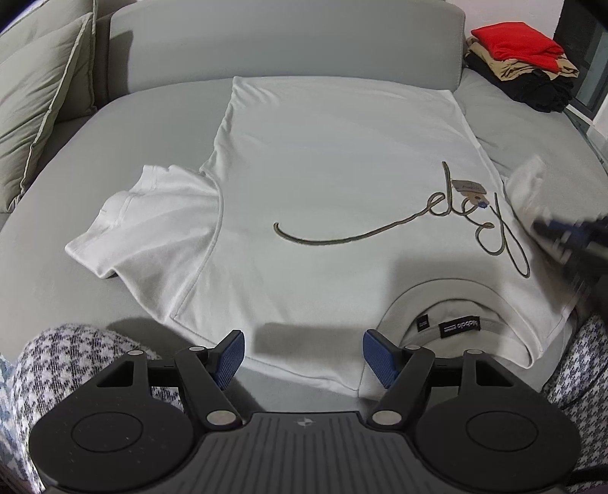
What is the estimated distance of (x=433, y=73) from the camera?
0.446 meters

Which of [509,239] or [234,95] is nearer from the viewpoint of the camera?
[509,239]

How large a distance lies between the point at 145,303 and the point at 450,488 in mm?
202

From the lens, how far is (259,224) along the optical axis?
0.765 ft

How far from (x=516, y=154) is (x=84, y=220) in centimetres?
59.7

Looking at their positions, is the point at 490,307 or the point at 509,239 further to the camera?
the point at 509,239

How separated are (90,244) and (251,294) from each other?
164 millimetres

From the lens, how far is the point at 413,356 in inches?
3.66

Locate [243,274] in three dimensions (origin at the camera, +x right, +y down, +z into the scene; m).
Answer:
(-0.047, 0.006, 0.204)

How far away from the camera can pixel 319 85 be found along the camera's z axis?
0.428m

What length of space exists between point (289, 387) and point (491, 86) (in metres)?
0.633

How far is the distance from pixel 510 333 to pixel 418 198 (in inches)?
6.37

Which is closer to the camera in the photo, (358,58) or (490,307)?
(490,307)

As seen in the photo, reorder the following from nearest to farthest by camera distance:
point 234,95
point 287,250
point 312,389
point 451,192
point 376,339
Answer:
point 376,339 → point 312,389 → point 287,250 → point 451,192 → point 234,95

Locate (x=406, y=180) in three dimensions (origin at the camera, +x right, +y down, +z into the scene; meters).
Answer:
(0.110, -0.094, 0.290)

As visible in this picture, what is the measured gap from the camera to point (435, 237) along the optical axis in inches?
9.28

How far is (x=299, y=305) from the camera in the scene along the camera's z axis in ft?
0.632

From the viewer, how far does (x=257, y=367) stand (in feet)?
0.561

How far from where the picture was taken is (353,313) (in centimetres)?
19.0

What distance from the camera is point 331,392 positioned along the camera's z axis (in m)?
0.165

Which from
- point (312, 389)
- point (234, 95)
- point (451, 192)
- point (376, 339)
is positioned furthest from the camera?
point (234, 95)

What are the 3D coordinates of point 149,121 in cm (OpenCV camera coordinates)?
(-26.0, -23.8, 36.9)

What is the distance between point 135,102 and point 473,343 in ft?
2.168
